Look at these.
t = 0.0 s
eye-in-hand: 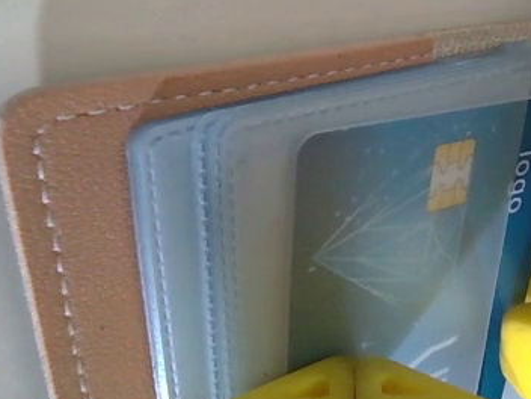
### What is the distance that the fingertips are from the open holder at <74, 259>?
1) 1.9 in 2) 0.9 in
1)

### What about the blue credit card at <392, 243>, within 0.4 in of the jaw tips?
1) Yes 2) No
2)

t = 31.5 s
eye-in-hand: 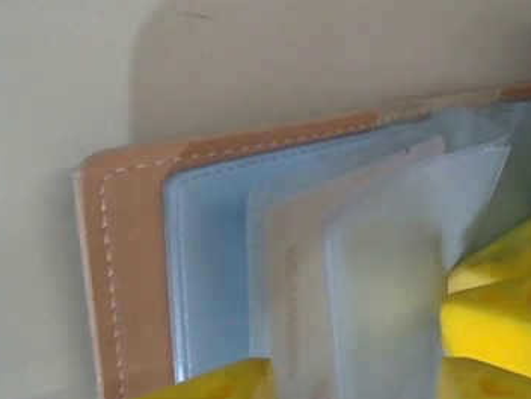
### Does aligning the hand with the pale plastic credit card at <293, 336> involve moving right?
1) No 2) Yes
1)

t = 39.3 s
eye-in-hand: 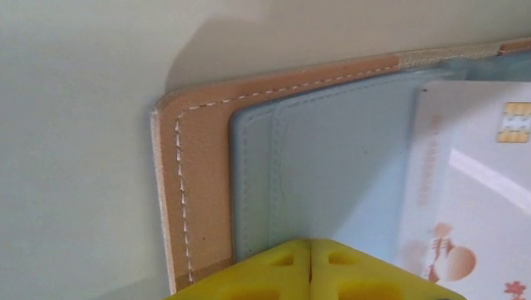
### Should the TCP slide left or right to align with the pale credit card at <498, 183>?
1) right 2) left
1)

